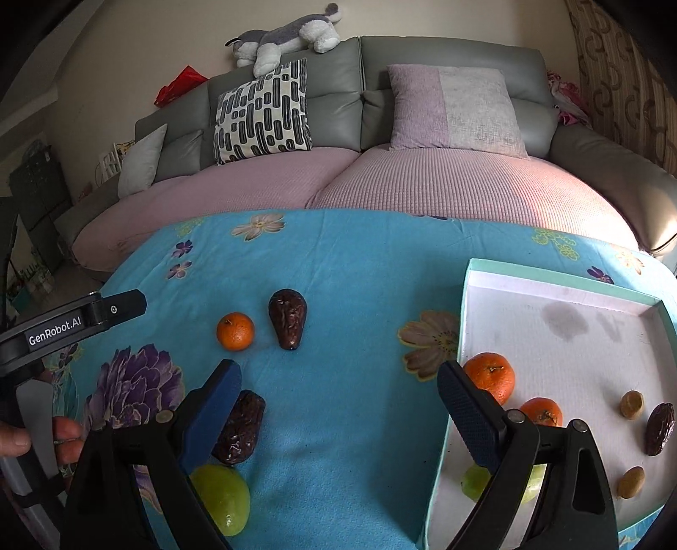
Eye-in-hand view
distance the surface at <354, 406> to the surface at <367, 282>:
128 mm
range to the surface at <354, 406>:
167 mm
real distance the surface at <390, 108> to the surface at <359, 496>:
976 mm
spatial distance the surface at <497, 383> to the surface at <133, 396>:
303 mm
